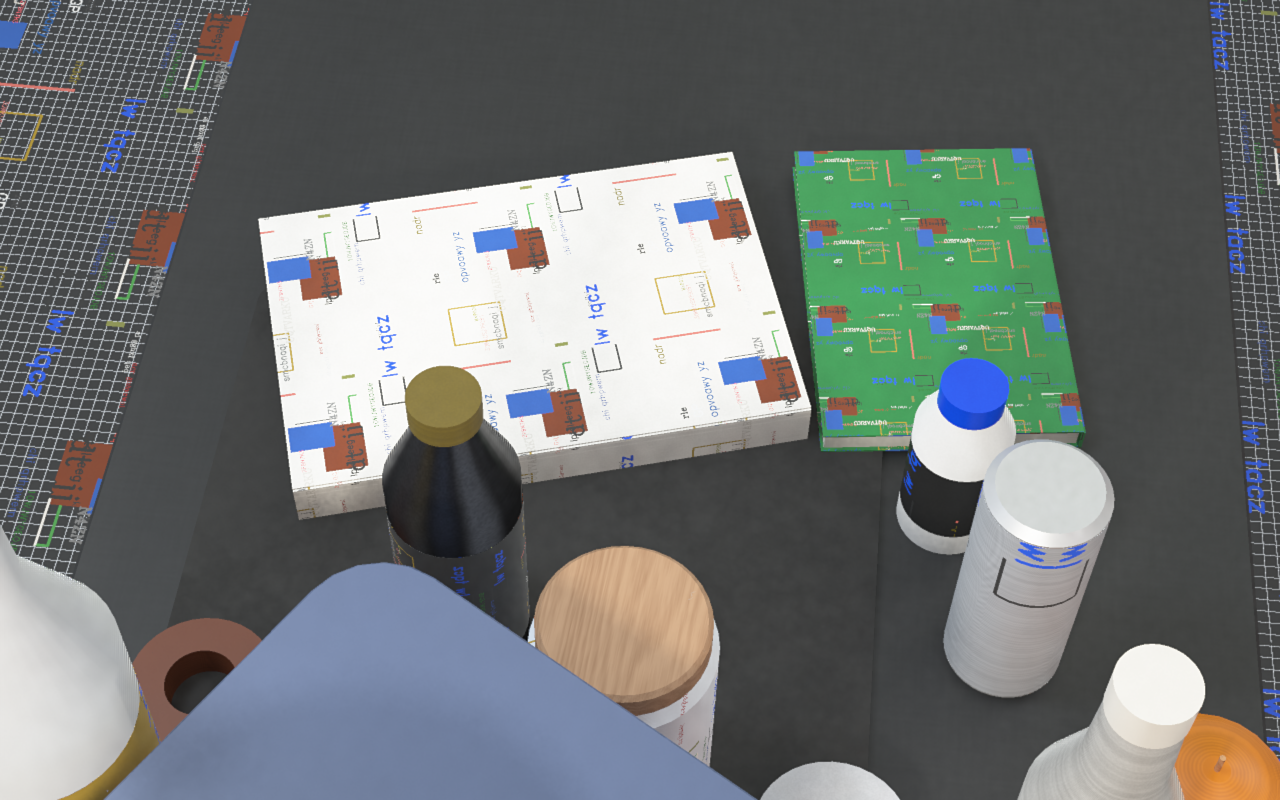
Operator: Tell me if the can at pixel (1026, 566) would slide into a 4 centimeters opening without touching the sides. Yes or no?
Robot: no
Operator: I'd like the real length of the book at pixel (543, 319), please. Reply in plain English.
Robot: Measured along its longest side, the book at pixel (543, 319) is about 24.7 centimeters.
Operator: Seen from the camera, which is farther off, the book at pixel (543, 319) or the can at pixel (1026, 566)? Reply in plain English.
Robot: Comparing the book at pixel (543, 319) with the can at pixel (1026, 566), the object at greater depth is the book.
Operator: The bottle at pixel (953, 454) is how far from the camera? Reply in plain English.
Robot: From where the picture was taken, the bottle at pixel (953, 454) is about 92.9 centimeters away.
